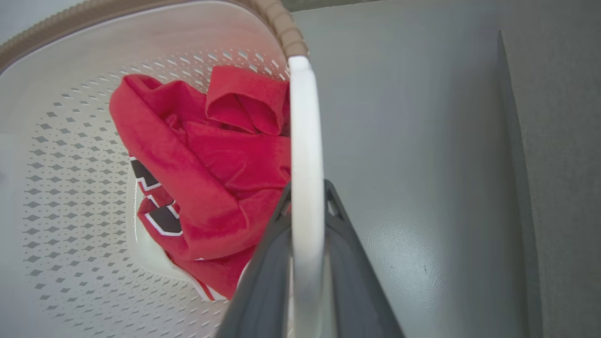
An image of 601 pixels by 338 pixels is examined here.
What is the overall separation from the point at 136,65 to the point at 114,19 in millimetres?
38

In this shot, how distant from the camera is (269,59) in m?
0.145

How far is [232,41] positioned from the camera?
0.142 m

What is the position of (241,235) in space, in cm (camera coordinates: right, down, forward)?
(-3.8, 4.3, 14.7)

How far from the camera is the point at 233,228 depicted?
148 mm

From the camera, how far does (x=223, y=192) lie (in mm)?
148

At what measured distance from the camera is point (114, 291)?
188mm

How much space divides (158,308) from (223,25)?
0.707 ft

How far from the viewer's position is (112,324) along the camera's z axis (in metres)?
0.166

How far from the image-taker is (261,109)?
6.05 inches

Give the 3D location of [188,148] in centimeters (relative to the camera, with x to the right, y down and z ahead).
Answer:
(-7.6, -1.4, 15.6)

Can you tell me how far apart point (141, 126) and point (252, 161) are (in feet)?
0.248

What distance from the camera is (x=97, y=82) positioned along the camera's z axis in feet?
0.579

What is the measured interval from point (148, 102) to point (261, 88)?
0.260 feet

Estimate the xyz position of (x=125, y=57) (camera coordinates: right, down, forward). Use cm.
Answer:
(-12.6, -7.9, 15.9)

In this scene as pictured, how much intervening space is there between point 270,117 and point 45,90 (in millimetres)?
175

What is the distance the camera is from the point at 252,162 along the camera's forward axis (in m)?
0.160

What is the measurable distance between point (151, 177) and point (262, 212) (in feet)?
0.341
